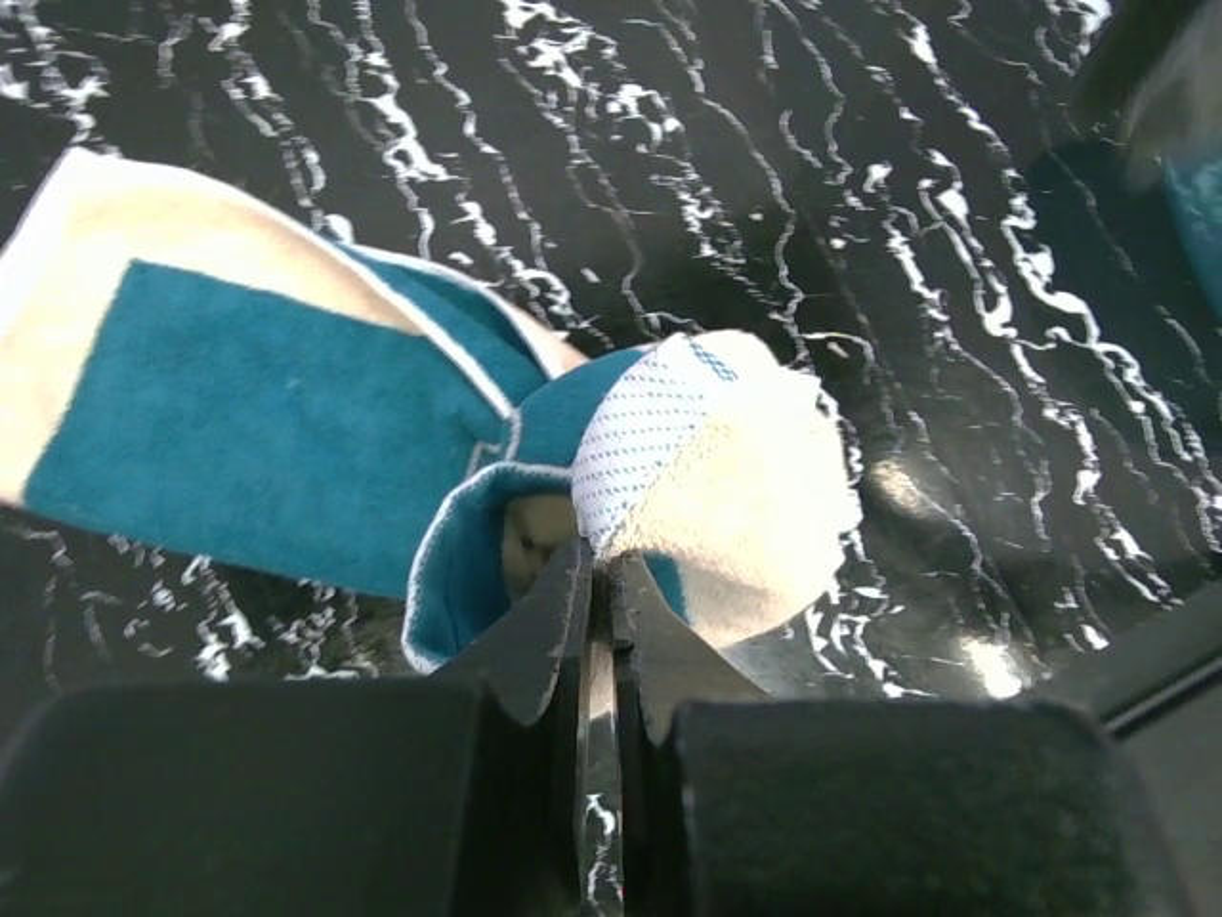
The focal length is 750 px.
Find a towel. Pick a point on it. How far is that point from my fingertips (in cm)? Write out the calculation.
Where the fingertips would meet: pixel (604, 562), depth ≈ 14.9 cm
Towel: pixel (243, 390), depth ≈ 36.0 cm
Forward = object depth - fingertip depth = 36.0 - 14.9 = 21.1 cm
Right of the fingertips ≈ -17.8 cm
Down from the fingertips ≈ -5.6 cm
Total distance = sqrt(forward^2 + right^2 + down^2) = sqrt(21.1^2 + (-17.8)^2 + (-5.6)^2) = 28.2 cm
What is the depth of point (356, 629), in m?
0.348
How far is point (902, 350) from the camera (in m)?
0.410
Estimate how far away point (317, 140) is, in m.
0.403
